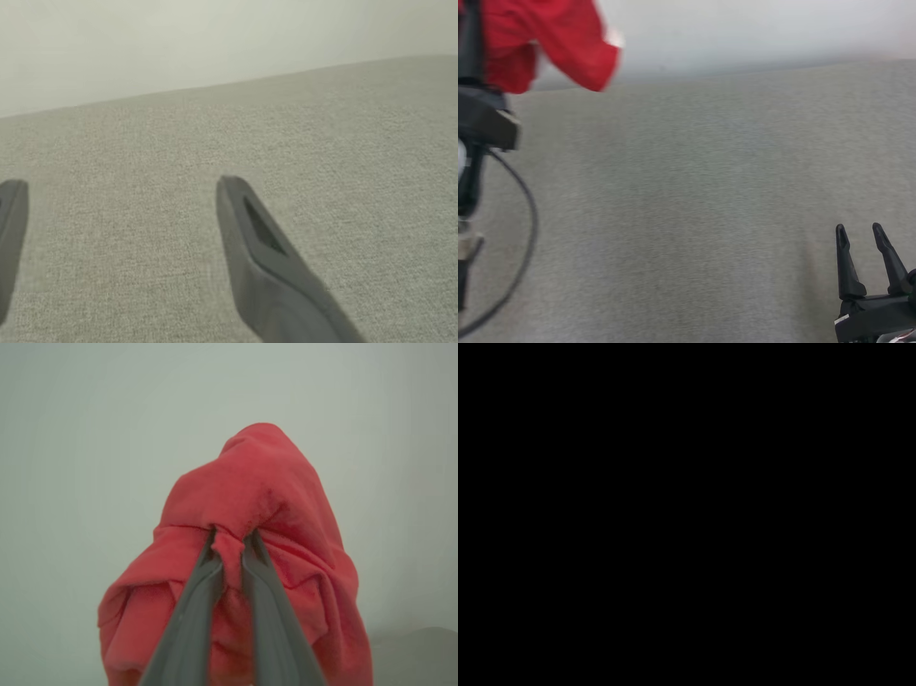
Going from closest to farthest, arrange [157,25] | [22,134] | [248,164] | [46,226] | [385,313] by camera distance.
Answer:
1. [385,313]
2. [46,226]
3. [248,164]
4. [22,134]
5. [157,25]

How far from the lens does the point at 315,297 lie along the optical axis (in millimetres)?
82

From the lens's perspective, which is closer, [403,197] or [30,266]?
[30,266]

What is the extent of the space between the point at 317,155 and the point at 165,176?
0.326 feet

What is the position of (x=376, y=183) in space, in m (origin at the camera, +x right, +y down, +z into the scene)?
(0.084, 0.006, 0.296)

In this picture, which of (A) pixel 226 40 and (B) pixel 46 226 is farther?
(A) pixel 226 40

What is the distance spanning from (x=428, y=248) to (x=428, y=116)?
0.147 m

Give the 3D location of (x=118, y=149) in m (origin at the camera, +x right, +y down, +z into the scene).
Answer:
(-0.080, -0.016, 0.335)

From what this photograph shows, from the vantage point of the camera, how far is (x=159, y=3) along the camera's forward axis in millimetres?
533

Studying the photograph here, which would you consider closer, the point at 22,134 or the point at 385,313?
the point at 385,313

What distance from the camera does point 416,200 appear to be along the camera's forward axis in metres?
0.283

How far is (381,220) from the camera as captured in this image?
269 mm

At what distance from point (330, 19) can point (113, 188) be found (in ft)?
1.310

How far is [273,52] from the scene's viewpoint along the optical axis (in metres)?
0.593

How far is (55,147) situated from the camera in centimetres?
34.3

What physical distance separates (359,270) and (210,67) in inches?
15.61

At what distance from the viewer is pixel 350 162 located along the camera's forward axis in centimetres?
31.4

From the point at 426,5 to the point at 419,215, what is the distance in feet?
1.374

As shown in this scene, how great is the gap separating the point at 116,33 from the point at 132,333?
41.6 cm

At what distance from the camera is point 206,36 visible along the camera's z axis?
56.6cm

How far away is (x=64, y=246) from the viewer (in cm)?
24.9

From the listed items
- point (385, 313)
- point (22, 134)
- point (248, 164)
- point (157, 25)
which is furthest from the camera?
point (157, 25)

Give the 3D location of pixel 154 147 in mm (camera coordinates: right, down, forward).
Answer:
(-53, -17, 336)
